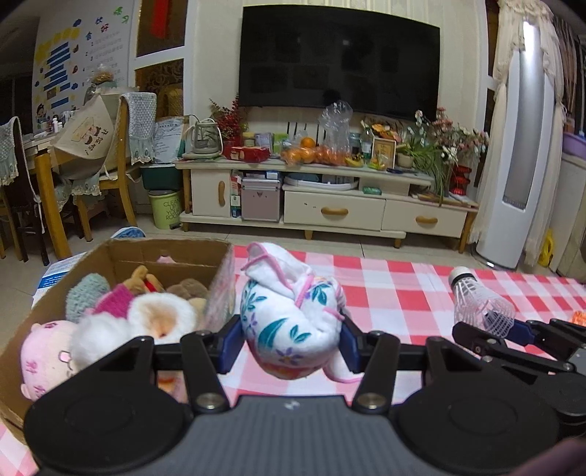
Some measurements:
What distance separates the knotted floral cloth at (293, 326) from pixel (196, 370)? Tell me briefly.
roughly 5.4 cm

